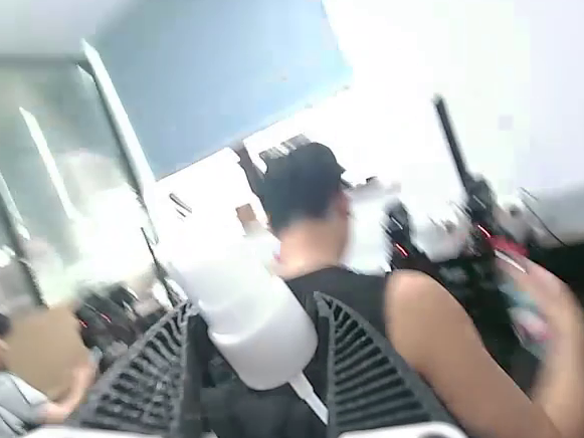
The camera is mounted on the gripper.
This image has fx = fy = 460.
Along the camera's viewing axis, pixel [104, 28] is 3.05m out.
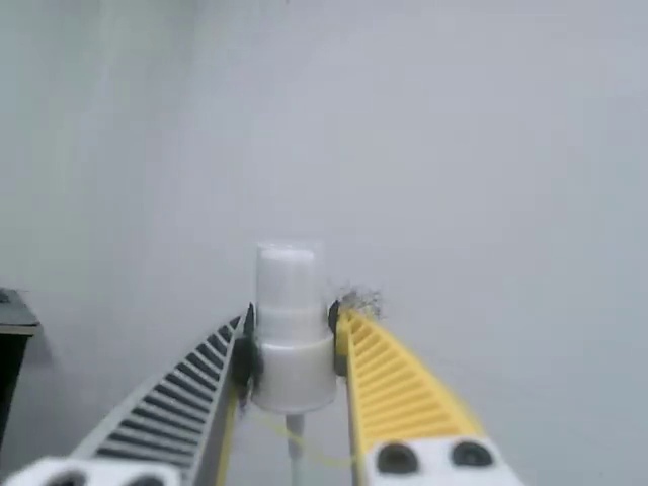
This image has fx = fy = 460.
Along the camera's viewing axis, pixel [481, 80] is 0.50m out.
